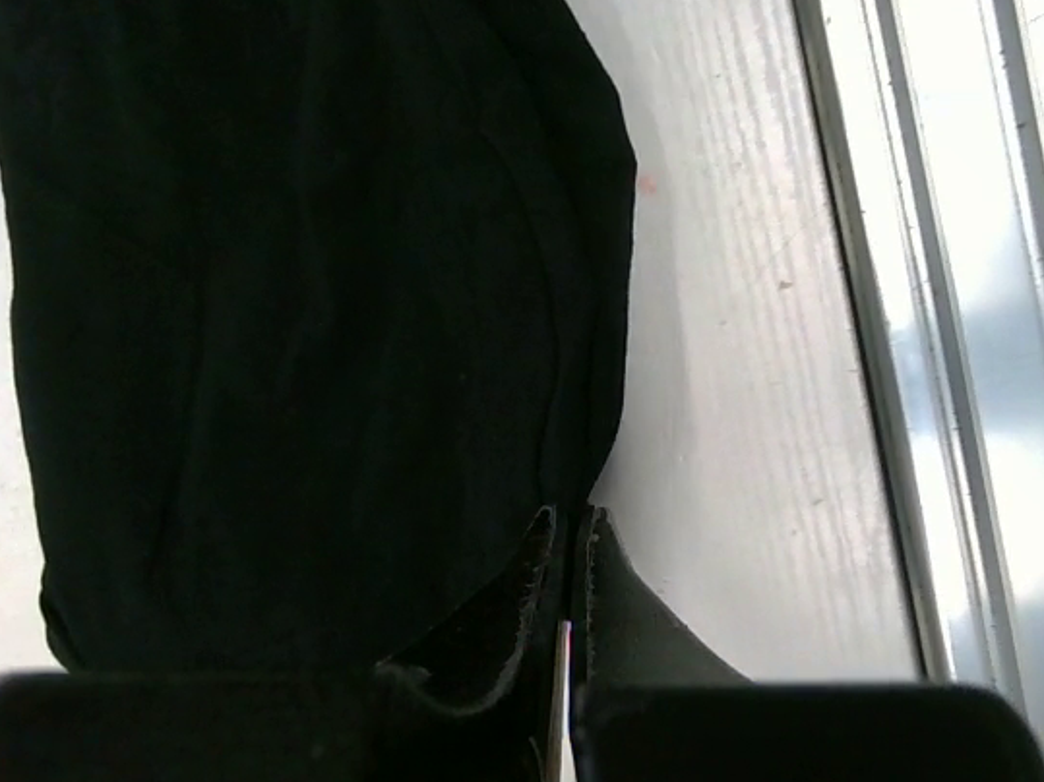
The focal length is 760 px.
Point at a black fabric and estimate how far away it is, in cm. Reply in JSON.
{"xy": [320, 198], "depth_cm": 19.3}
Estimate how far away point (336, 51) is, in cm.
19.2
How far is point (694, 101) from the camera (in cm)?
20.0
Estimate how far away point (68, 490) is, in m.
0.198
